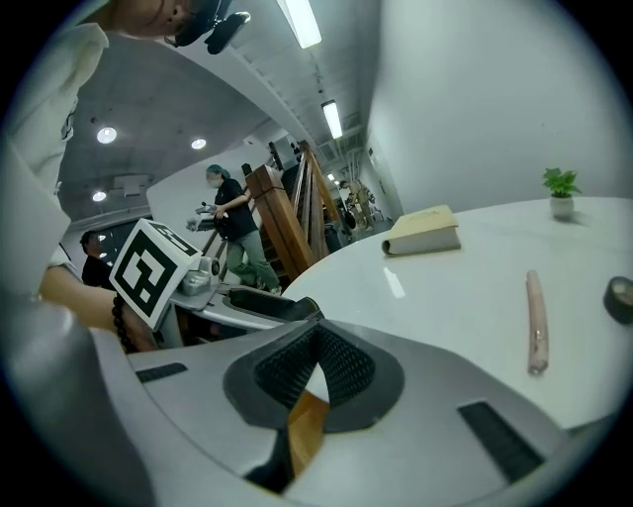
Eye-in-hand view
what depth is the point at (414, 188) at 1.78m
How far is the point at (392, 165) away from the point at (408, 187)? 0.62m
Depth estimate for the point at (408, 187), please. 1.98m
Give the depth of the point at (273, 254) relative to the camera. 2.30m
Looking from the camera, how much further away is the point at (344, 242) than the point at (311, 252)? 1.57m
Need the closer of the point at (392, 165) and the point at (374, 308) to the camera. The point at (374, 308)
